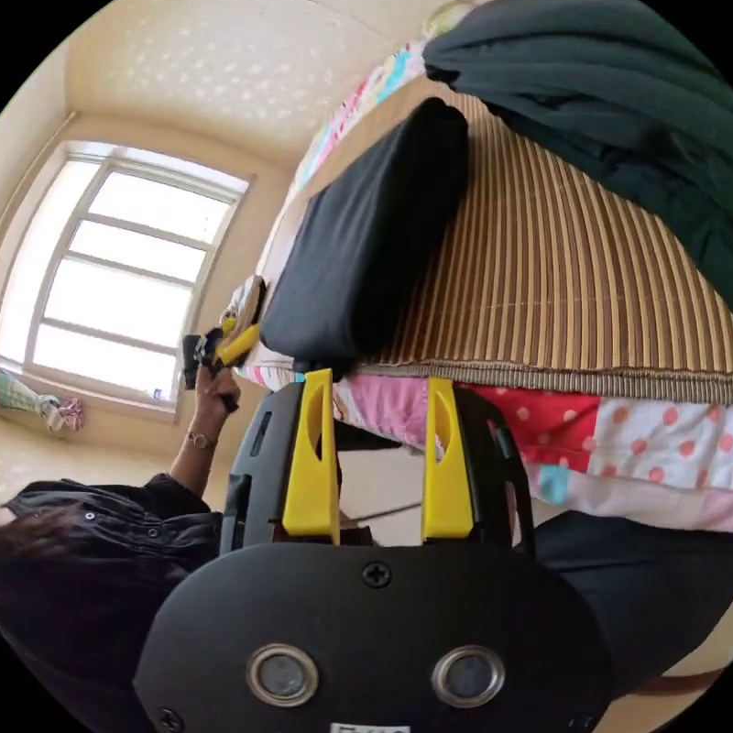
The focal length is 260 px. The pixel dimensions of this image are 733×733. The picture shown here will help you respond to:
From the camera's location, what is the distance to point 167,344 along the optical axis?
4.922ft

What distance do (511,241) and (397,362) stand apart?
115 millimetres

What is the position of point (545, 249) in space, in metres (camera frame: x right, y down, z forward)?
(0.101, -0.067, 0.117)

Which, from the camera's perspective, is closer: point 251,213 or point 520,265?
point 520,265

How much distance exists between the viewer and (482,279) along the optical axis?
0.148m

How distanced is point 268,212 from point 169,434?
1727 mm

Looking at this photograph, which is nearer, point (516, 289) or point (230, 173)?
point (516, 289)

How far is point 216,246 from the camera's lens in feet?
4.960

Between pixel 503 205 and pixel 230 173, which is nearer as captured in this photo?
pixel 503 205

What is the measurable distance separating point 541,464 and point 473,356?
71mm

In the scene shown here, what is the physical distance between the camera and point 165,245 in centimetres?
143.1

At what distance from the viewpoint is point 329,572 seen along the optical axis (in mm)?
44

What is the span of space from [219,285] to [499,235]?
1.812 m

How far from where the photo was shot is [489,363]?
132mm

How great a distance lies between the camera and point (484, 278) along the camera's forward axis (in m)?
0.147

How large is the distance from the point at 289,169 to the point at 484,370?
2265 mm

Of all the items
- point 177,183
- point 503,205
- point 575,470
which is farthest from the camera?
point 177,183

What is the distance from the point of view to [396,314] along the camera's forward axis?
20.0cm

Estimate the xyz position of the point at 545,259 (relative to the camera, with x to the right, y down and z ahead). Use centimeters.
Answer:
(9.9, -6.1, 11.7)

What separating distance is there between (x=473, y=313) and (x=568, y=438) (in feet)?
0.292

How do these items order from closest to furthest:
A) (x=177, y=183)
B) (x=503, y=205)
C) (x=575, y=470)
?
(x=575, y=470) → (x=503, y=205) → (x=177, y=183)

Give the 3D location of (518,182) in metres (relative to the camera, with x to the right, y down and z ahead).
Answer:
(0.105, -0.130, 0.136)

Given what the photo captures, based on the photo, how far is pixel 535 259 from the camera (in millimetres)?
121
